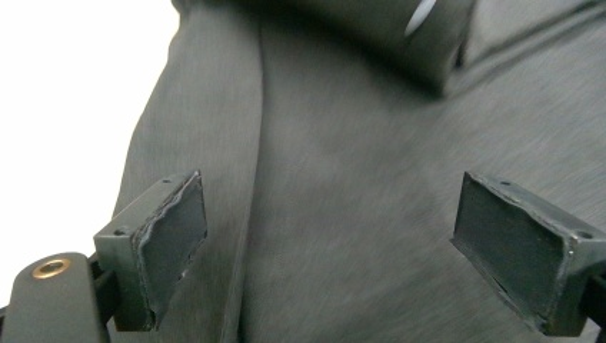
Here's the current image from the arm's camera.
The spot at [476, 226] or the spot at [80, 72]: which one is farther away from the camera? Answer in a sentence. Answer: Comparing how far the spot at [476, 226] and the spot at [80, 72] are from the camera, the farther is the spot at [80, 72].
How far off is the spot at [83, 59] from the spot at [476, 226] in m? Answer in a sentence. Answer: The 3D distance between the spot at [476, 226] and the spot at [83, 59] comes to 0.226 meters.
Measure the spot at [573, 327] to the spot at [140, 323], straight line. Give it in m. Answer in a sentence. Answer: distance from the spot at [573, 327] to the spot at [140, 323] is roughly 0.092 meters
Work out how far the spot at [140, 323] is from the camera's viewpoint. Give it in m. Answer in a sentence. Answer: The depth of the spot at [140, 323] is 0.067 meters.
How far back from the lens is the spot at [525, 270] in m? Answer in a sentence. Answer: The camera is separated from the spot at [525, 270] by 0.071 meters.
